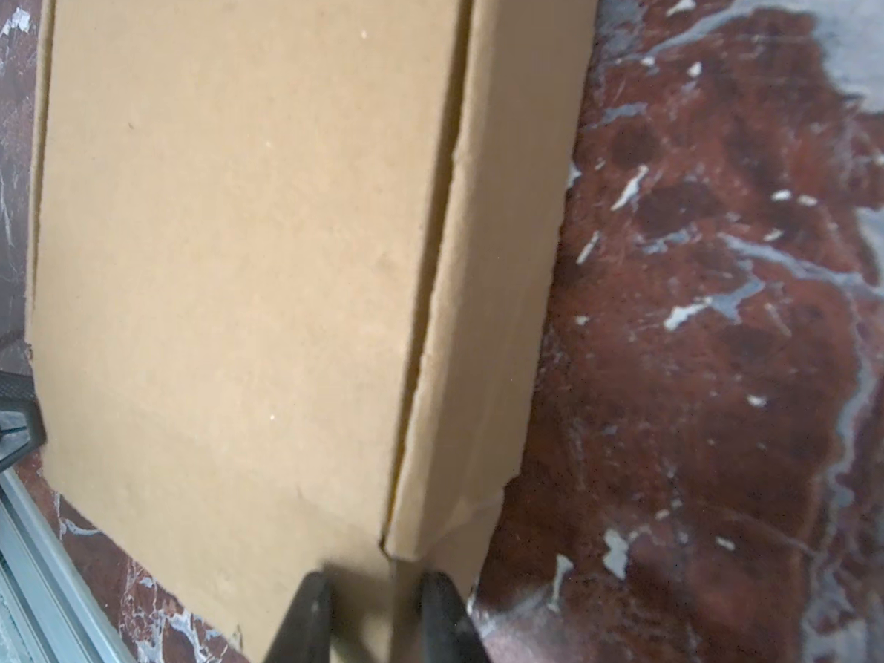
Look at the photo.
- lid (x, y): (254,168)
